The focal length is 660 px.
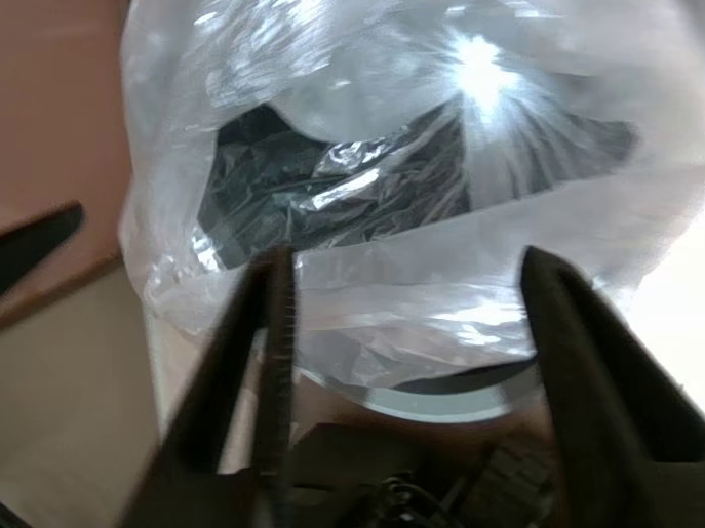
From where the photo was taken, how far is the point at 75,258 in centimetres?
78.0

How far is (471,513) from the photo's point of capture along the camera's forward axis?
570 mm

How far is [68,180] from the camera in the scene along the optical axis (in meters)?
0.715

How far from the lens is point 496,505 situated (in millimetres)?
571

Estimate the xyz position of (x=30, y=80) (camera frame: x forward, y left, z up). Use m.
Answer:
(0.633, 0.305, 0.174)

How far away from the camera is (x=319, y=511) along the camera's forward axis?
54.9 cm

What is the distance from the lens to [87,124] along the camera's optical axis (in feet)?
2.306

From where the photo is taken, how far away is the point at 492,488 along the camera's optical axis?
0.580 meters

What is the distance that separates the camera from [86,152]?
715 mm

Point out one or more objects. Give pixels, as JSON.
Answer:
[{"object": "bag", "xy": [421, 126]}]
